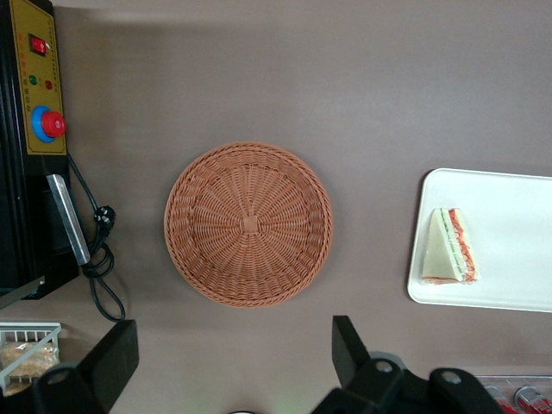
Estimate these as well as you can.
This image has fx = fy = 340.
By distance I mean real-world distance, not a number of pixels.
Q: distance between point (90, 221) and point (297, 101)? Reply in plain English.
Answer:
roughly 0.448 metres
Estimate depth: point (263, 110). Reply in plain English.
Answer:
About 0.602 metres.
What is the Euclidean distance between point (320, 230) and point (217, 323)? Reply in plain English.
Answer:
About 0.281 metres.
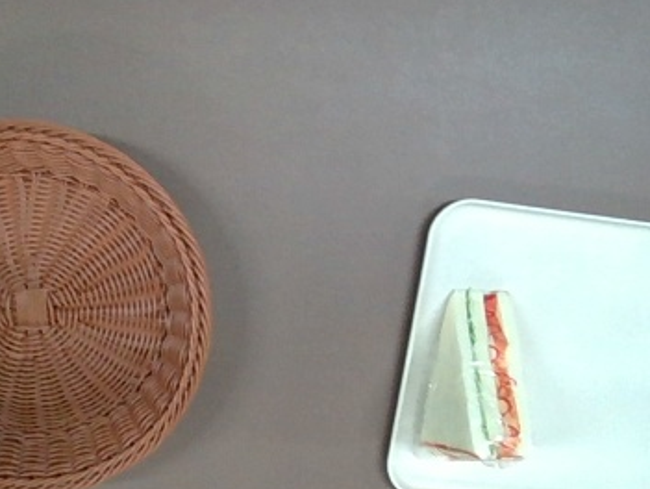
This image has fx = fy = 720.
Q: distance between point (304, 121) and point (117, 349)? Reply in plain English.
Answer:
roughly 0.239 metres
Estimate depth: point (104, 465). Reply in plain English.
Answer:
About 0.548 metres.
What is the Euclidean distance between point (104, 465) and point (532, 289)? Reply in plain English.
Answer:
About 0.382 metres.
